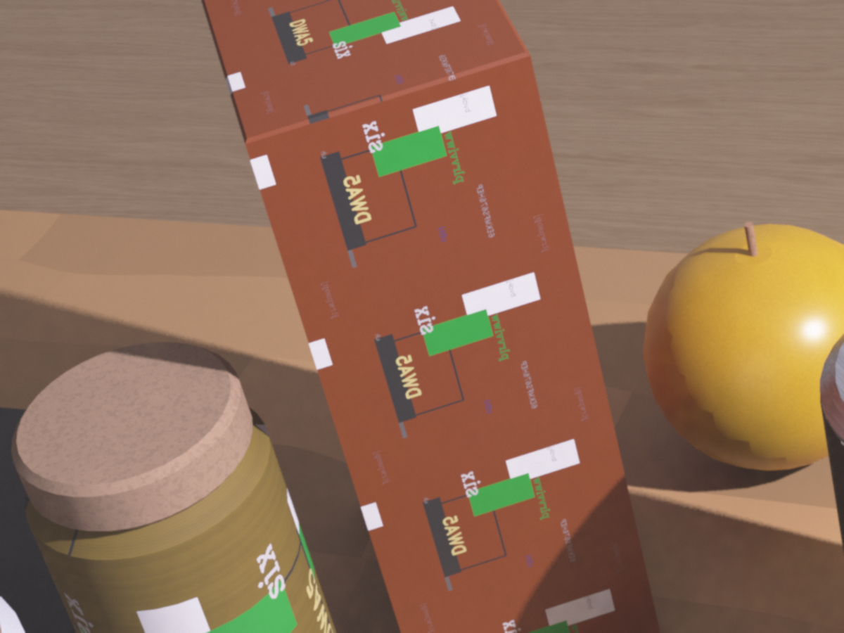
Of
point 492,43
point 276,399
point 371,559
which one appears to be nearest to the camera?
point 492,43

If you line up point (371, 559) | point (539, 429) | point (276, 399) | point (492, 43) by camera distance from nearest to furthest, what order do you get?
1. point (492, 43)
2. point (539, 429)
3. point (371, 559)
4. point (276, 399)

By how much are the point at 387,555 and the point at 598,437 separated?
2.44 inches

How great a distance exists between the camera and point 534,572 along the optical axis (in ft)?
1.907

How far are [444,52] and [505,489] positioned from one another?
0.393ft

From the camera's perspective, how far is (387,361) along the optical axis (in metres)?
0.535

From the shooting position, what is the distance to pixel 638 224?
2.387 m

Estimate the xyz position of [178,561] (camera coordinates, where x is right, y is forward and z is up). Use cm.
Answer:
(-5.8, 53.5, -5.9)

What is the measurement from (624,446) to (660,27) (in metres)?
2.094

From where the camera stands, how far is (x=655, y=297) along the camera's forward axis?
64.0 centimetres

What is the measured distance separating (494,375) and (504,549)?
55mm

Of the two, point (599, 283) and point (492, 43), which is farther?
point (599, 283)

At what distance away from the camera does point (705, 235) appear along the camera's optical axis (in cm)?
234.2

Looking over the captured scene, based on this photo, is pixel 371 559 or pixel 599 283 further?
pixel 599 283

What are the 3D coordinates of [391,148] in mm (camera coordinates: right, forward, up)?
(-7, 504, 38)

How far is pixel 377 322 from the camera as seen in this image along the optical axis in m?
0.528

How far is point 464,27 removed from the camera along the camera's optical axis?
1.687 feet

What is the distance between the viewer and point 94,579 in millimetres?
539

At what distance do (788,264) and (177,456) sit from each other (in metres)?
0.190

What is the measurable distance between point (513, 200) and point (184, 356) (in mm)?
98

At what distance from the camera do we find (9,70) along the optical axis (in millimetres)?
3018

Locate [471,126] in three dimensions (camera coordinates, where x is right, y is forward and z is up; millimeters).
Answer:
(11, 505, 43)
